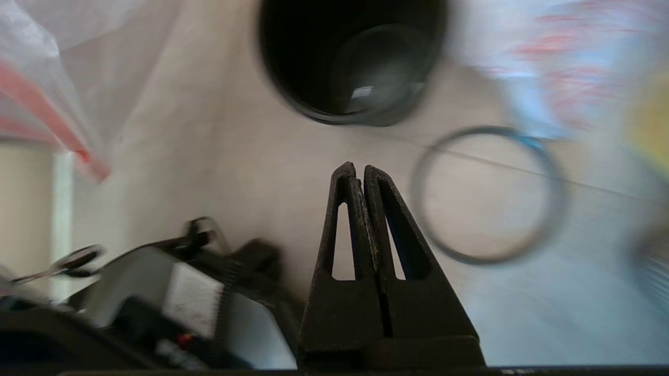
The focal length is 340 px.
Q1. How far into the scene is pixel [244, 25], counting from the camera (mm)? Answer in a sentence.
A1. The z-distance from the camera to pixel [244, 25] is 737 millimetres.

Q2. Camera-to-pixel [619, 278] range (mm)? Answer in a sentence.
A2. The depth of pixel [619, 278] is 570 millimetres.

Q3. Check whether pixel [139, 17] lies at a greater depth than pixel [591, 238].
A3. Yes

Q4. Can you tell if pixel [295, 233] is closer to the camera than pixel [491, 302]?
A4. No

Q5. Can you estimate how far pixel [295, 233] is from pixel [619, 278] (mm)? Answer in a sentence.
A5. The Euclidean distance from pixel [619, 278] to pixel [295, 233] measures 598 millimetres.

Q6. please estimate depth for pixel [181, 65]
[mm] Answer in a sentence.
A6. The range from the camera to pixel [181, 65] is 800 millimetres.

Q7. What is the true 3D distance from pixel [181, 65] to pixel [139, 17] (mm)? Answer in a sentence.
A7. The direct distance between pixel [181, 65] and pixel [139, 17] works out to 179 millimetres.

